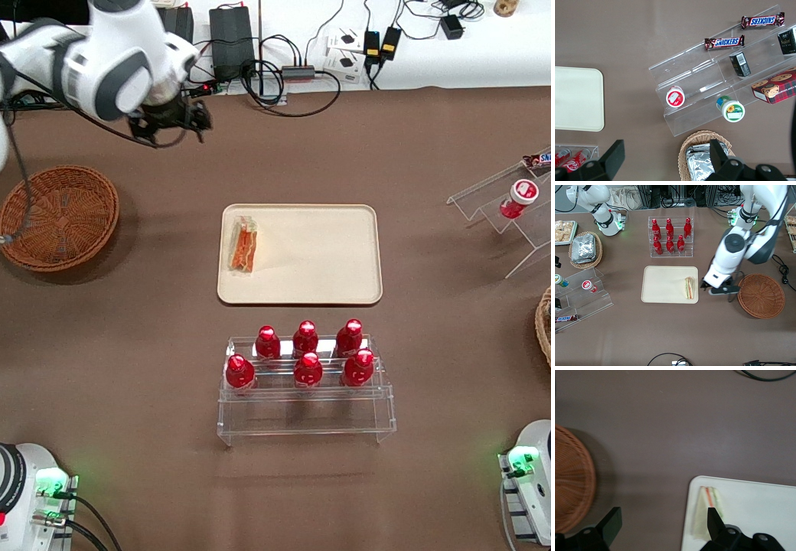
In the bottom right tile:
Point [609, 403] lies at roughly 40.8 cm from the camera.
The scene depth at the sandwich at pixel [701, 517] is 41.9 cm.
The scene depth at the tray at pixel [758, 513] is 43.1 cm.
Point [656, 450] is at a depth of 41.7 cm.
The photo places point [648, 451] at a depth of 41.6 cm.
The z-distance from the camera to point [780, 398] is 42.9 cm.
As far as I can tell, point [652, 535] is 42.2 cm from the camera.
